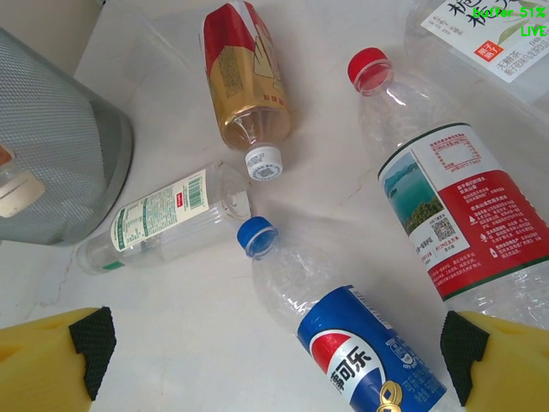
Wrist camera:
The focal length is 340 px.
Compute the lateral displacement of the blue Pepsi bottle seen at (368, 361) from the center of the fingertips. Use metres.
0.049 metres right
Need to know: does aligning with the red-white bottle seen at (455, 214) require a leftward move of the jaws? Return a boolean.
false
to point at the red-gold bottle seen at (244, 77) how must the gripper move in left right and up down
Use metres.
0.028 metres left and 0.041 metres up
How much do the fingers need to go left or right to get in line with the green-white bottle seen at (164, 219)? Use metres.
0.094 metres left
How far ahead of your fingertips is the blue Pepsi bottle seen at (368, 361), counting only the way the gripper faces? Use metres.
0.055 metres
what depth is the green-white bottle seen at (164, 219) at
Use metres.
0.281 metres
